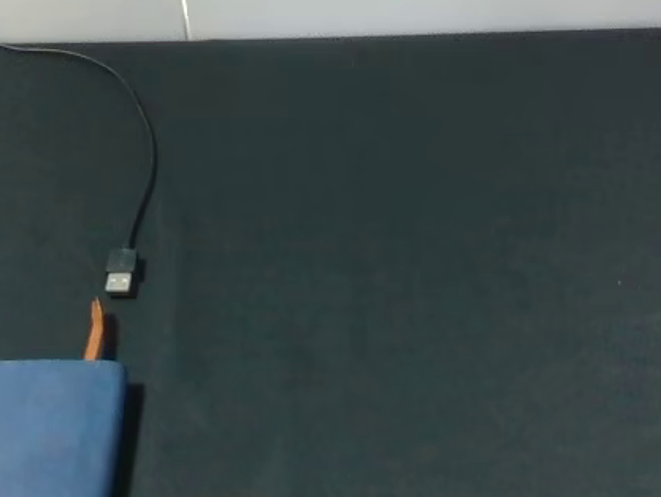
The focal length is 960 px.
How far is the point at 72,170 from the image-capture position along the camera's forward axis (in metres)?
0.556

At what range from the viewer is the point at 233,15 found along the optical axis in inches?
25.01

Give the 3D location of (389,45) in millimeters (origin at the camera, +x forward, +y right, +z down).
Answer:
(641, 38, -132)

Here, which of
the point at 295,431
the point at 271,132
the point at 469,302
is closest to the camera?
the point at 295,431

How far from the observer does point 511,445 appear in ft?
1.408

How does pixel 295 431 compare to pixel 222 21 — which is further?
pixel 222 21

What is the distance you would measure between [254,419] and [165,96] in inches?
9.85

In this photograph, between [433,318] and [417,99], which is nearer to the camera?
[433,318]

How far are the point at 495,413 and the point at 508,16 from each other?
30.5 centimetres

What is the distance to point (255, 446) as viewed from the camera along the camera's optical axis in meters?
0.426

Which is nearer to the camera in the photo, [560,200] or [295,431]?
[295,431]

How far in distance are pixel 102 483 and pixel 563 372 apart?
8.54 inches

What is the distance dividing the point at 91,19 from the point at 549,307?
35.4 cm

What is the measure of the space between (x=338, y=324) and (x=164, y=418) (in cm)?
9.8

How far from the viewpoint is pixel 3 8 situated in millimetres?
631

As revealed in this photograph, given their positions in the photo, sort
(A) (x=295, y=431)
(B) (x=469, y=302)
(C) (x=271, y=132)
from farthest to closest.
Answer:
(C) (x=271, y=132) → (B) (x=469, y=302) → (A) (x=295, y=431)

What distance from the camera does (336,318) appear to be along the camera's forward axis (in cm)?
47.9

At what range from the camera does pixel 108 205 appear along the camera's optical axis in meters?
0.536

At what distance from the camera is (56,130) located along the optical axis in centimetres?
58.1

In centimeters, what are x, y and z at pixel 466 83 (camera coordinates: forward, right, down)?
(61.2, 8.4, -10.2)

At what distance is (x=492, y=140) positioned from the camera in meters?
0.574

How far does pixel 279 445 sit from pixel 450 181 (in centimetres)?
19.7

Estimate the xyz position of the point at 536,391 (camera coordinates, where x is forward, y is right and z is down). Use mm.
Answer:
(450, 95, 66)
